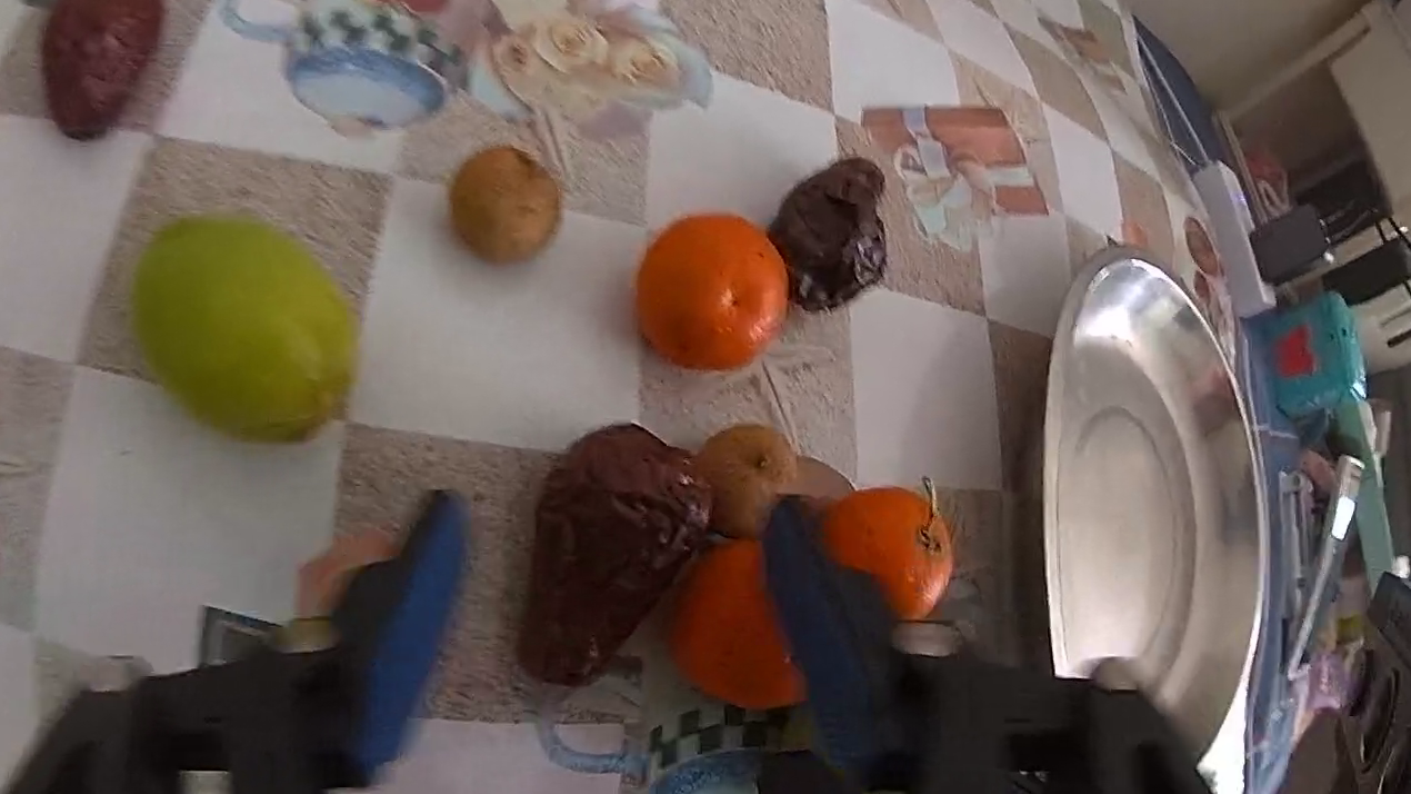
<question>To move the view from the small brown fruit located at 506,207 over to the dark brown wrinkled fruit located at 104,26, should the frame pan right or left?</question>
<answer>Left</answer>
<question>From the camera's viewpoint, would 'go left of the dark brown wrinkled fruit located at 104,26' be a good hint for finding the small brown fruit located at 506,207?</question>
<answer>No</answer>
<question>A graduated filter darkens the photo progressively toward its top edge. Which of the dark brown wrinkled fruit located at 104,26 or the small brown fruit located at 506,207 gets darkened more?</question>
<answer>The dark brown wrinkled fruit</answer>
